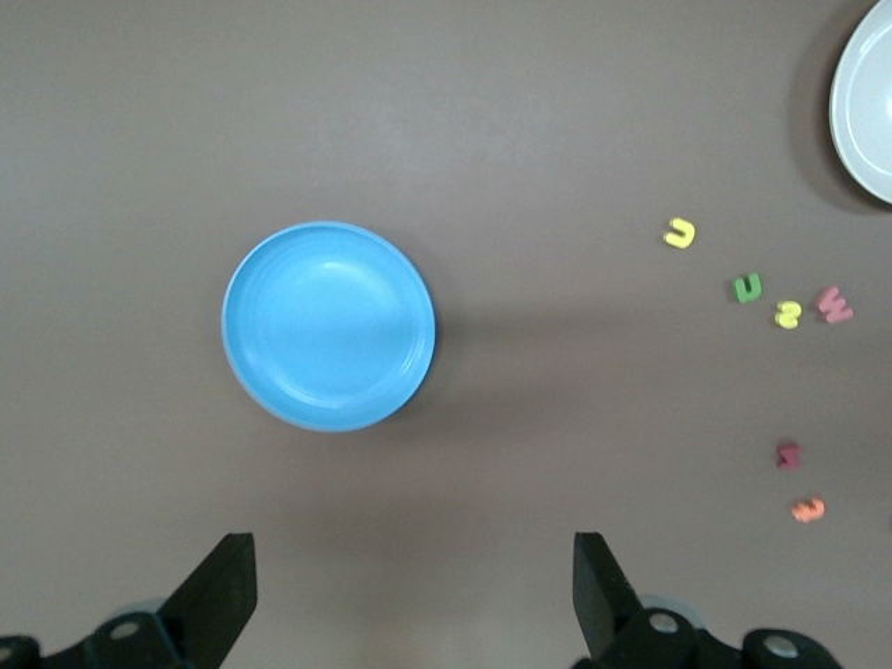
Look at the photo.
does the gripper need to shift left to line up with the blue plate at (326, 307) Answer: Yep
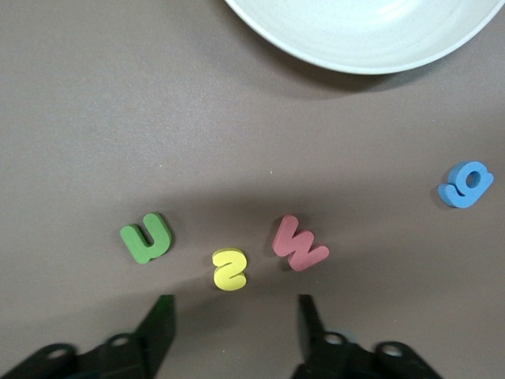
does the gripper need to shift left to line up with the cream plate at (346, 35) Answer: Nope
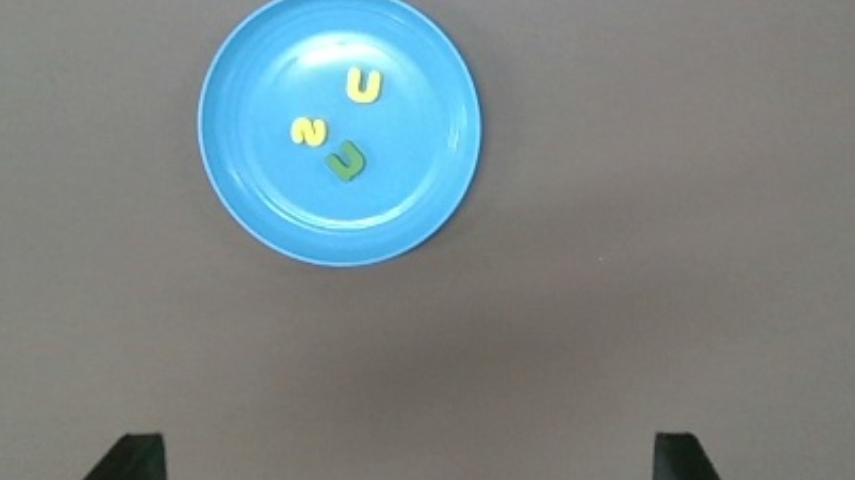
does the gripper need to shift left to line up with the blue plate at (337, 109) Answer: Yep
